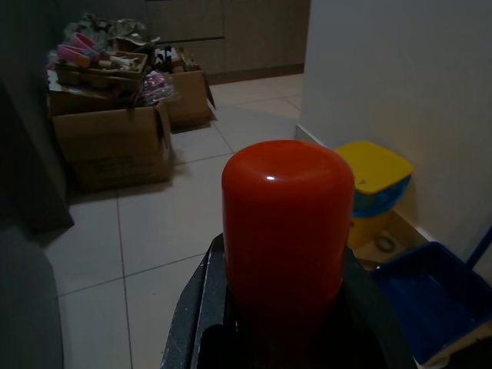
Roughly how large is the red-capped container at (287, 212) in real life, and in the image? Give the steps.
Actual size ~ 4.0 cm
Edge pixels: (287, 141), (287, 325)
Size in the image = 325 - 141 = 184 px
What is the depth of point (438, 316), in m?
0.841
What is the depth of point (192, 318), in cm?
6.4
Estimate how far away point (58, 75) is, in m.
1.060
